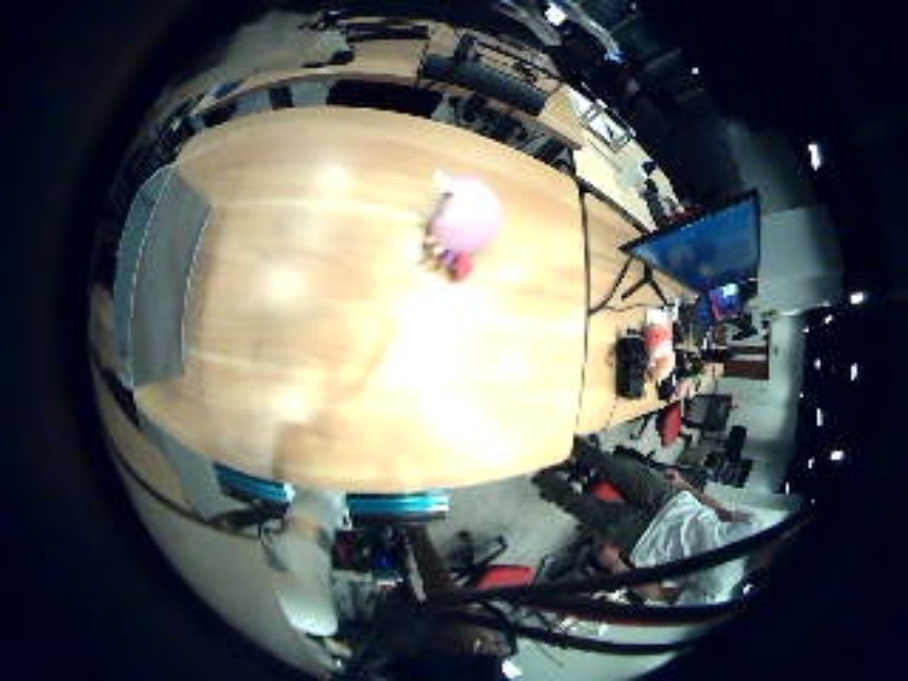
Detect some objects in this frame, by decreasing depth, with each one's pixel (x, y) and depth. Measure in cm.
- pink plush toy: [659, 336], 57.1 cm
- black bag: [631, 353], 54.4 cm

